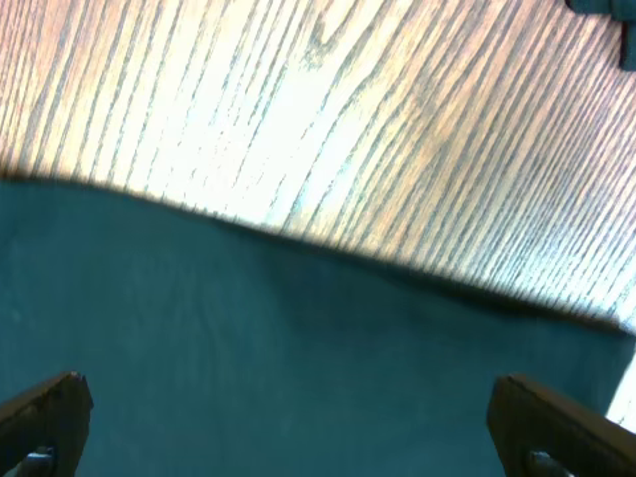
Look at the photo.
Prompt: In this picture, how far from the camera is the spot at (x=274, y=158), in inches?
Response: 7.7

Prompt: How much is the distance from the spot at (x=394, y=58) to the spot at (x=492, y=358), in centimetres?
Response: 14.0

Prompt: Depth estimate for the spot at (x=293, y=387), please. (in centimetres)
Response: 21.4

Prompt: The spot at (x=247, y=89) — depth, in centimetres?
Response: 19.3

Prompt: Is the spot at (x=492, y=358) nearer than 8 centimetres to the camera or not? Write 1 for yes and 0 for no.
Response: 0

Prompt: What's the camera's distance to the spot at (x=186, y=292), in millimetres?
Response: 212

